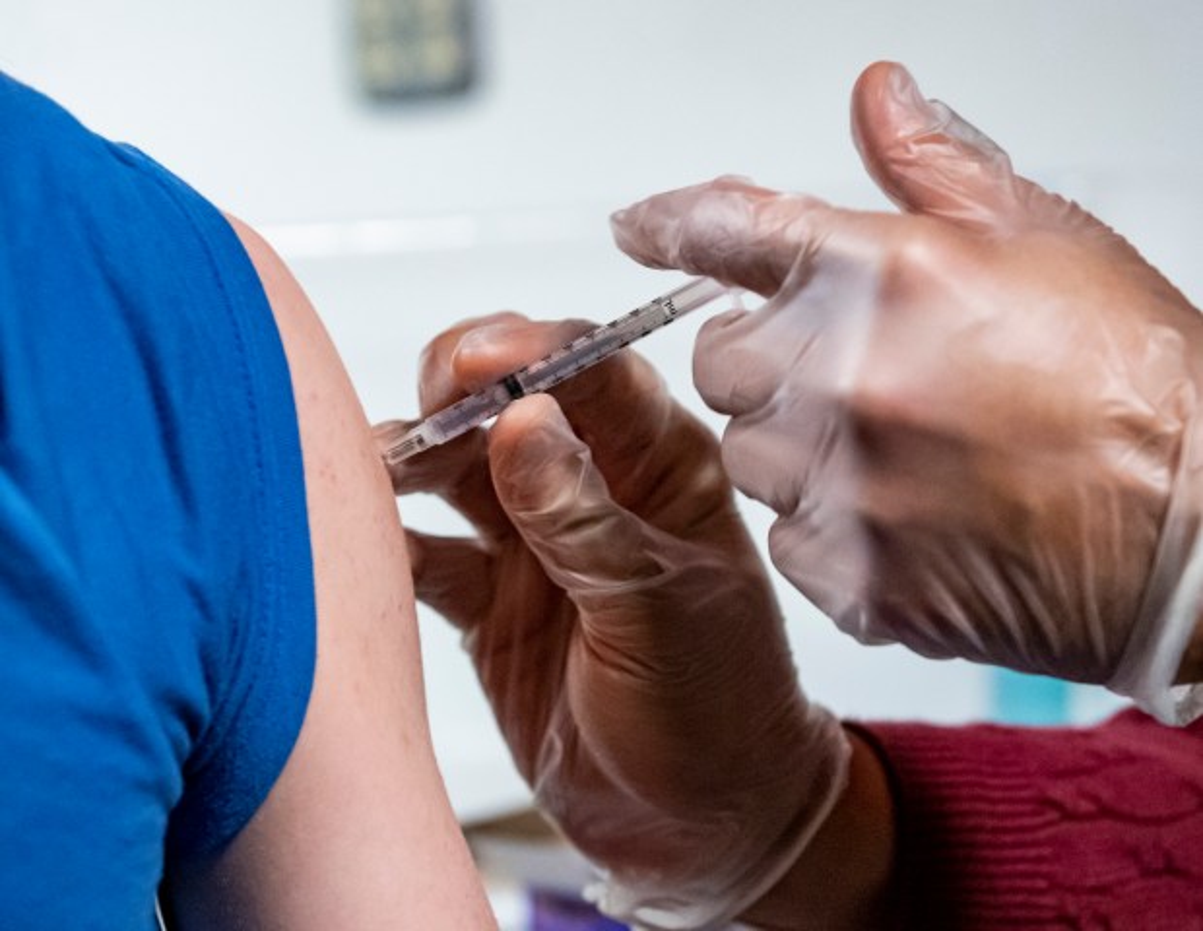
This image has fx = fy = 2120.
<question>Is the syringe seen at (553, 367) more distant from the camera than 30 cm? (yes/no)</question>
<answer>yes</answer>
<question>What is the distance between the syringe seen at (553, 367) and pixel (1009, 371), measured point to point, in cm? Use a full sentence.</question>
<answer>The real-world distance between the syringe seen at (553, 367) and pixel (1009, 371) is approximately 12.4 cm.</answer>
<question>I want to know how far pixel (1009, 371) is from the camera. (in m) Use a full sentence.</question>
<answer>The camera is separated from pixel (1009, 371) by 0.468 m.</answer>
